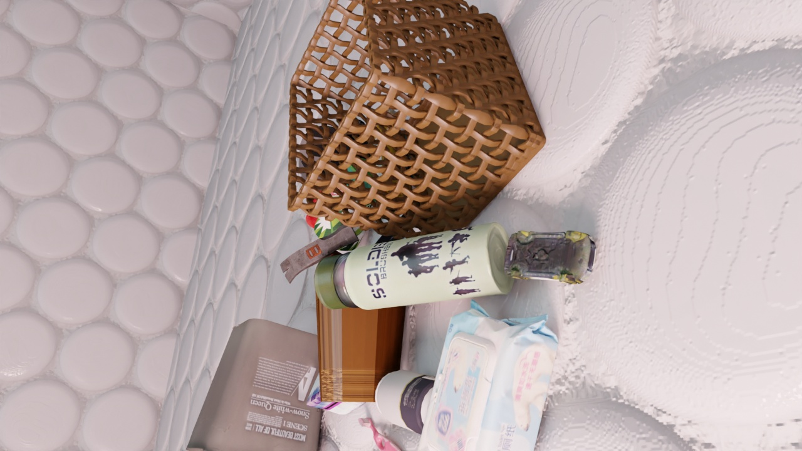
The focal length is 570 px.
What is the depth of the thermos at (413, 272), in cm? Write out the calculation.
Opposite edges: (313, 281), (505, 257)
Physical size parallel to the image plane ≈ 21.9 cm
Apparent size = √((505 - 313)² + (281 - 257)²) = 193 px
Depth = focal length · physical size / apparent size = 570 · 21.9 / 193 = 64.7 cm
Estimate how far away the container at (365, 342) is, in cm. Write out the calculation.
Opposite edges: (358, 308), (358, 402)
Physical size parallel to the image plane ≈ 12.6 cm
Apparent size = 402 - 308 = 94 px
Depth = focal length · physical size / apparent size = 570 · 12.6 / 94 = 76.4 cm
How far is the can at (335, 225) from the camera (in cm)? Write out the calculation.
Opposite edges: (366, 182), (320, 239)
Physical size parallel to the image plane ≈ 12.3 cm
Apparent size = √((366 - 320)² + (239 - 182)²) = 73 px
Depth = focal length · physical size / apparent size = 570 · 12.3 / 73 = 96.0 cm
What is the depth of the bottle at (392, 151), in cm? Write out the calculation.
Opposite edges: (397, 109), (389, 185)
Physical size parallel to the image plane ≈ 11.8 cm
Apparent size = √((397 - 389)² + (185 - 109)²) = 76 px
Depth = focal length · physical size / apparent size = 570 · 11.8 / 76 = 88.5 cm
